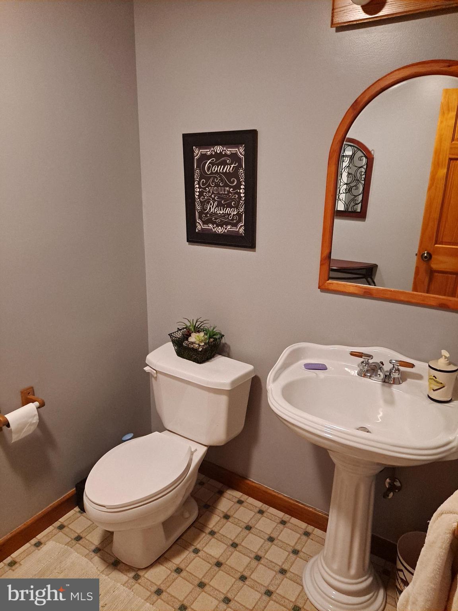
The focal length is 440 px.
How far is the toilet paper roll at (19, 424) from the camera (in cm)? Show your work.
Edge pixels: (37, 402), (11, 442)
True size ≈ 18.8 cm
Size in the image = √((37 − 11)² + (442 − 402)²) = 48 px
Depth = focal length × true size / size in the image = 440 × 18.8 / 48 = 172.3 cm
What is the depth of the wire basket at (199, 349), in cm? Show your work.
Edge pixels: (168, 335), (222, 342)
True size ≈ 25.0 cm
Size in the image = √((222 − 168)² + (342 − 335)²) = 54 px
Depth = focal length × true size / size in the image = 440 × 25.0 / 54 = 203.7 cm
